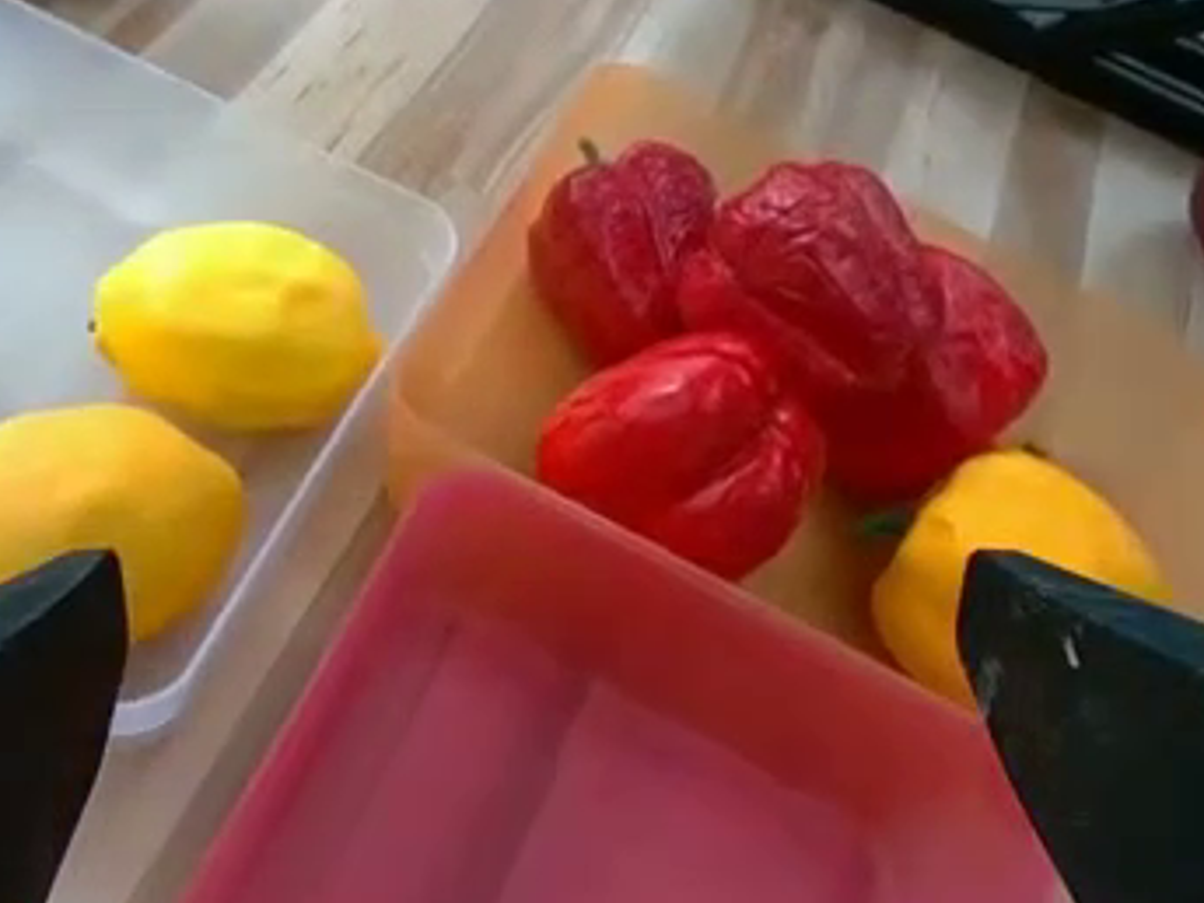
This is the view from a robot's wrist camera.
(1) Scanning this image left to right, as in English, would you reach the yellow lemon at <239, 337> before or after the centre?
Solution: before
(2) Using the usual image convention with the origin at the top-left corner, which has a greater row index: the yellow lemon or the yellow bell pepper at <1009, 505>?
Solution: the yellow bell pepper
(3) If the yellow lemon were turned to face the red pepper at <680, 442>, would it be facing to the left or right in the photo?
Solution: right
(4) In a mirror-image copy of the picture, is the red pepper at <680, 442> farther right than the yellow bell pepper at <1009, 505>?
Solution: yes
